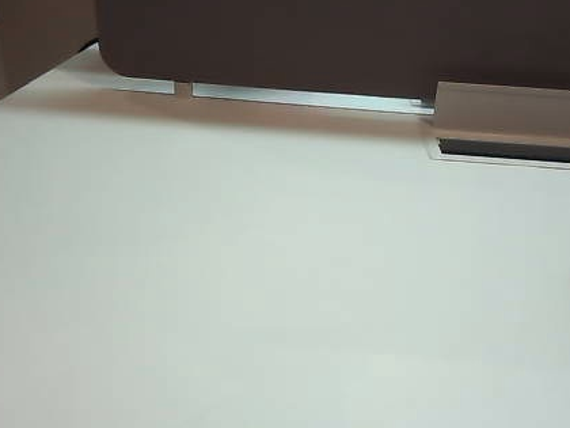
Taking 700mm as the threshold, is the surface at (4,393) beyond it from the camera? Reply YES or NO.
NO
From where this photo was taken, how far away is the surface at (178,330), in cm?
38.1cm
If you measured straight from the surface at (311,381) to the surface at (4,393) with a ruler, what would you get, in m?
0.164m
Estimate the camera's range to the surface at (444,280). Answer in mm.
445mm
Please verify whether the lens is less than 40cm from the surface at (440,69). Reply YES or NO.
NO
